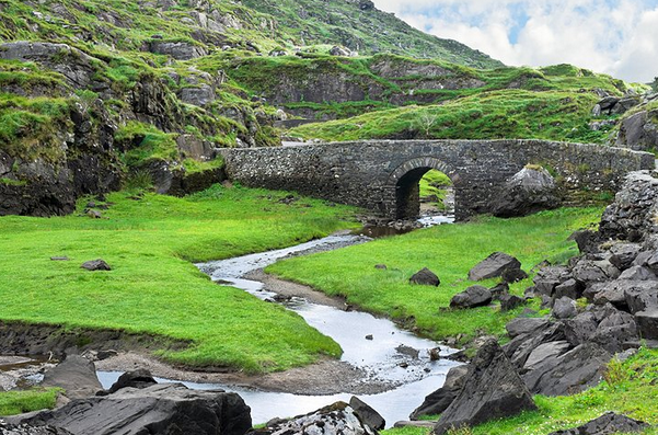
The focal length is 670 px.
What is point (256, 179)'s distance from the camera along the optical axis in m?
76.4

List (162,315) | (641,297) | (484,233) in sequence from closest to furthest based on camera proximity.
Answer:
(641,297), (162,315), (484,233)

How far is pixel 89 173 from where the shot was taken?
206ft

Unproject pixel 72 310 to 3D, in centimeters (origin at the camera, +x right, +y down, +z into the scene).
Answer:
(-1097, 399, 2852)

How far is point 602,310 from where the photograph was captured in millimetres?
19719

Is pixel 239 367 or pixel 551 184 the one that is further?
pixel 551 184

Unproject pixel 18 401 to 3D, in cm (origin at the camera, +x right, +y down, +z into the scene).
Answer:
(-812, 480, 1739)

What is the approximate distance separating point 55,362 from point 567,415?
1856 cm

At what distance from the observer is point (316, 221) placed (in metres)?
60.6

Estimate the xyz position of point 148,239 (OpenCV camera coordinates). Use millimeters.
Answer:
(-12574, 1524, 46344)

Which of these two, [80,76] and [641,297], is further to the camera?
[80,76]

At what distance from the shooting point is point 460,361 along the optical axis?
25109 mm

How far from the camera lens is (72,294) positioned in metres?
30.6

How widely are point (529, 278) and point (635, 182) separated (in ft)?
24.0

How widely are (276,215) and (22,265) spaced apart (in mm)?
30907

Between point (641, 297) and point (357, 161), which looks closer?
point (641, 297)

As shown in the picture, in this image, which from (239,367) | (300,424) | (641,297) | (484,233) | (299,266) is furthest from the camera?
(484,233)

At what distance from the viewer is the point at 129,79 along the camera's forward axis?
75.4 meters

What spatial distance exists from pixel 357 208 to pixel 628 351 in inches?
2090

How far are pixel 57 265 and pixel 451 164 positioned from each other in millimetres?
39350

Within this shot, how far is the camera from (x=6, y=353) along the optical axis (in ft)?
83.9

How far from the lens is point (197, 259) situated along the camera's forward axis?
44.5 meters

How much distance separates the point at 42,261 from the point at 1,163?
828 inches
